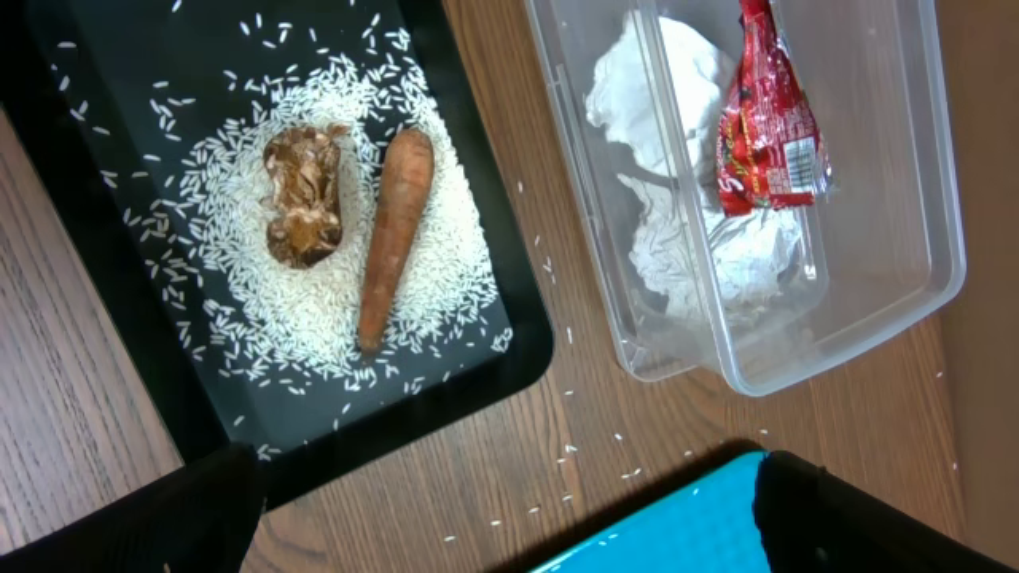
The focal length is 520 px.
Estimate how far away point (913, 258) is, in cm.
32.3
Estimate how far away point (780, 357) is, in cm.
28.0
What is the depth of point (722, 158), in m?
0.33
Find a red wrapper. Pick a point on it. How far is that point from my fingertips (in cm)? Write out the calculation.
Where the fingertips would meet: pixel (505, 471), depth ≈ 9.5 cm
Red wrapper: pixel (769, 134), depth ≈ 33.2 cm
Ahead = object depth − fingertip depth = 33.2 − 9.5 = 23.7 cm
Right of the fingertips ≈ 16.8 cm
Down from the fingertips ≈ -13.3 cm
Distance = √(ahead² + right² + down²) = √(23.7² + 16.8² + (-13.3)²) = 32.0 cm
